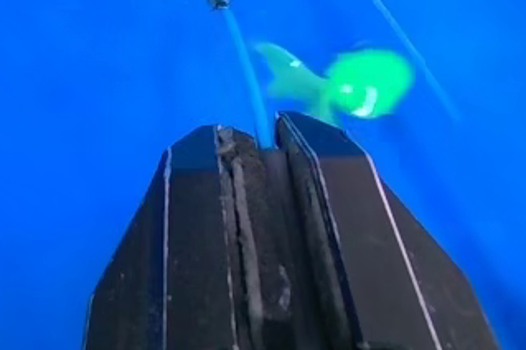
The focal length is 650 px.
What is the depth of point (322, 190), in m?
0.07
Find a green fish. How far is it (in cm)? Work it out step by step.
Position in the image: (366, 85)
Endpoints: (270, 81), (407, 89)
Size in the image = √((407 - 270)² + (89 - 81)²) = 137 px
Actual size ≈ 3.4 cm
Depth = focal length × actual size / size in the image = 650 × 3.4 / 137 = 16.1 cm
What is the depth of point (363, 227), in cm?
6.5
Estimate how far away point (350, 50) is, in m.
0.17
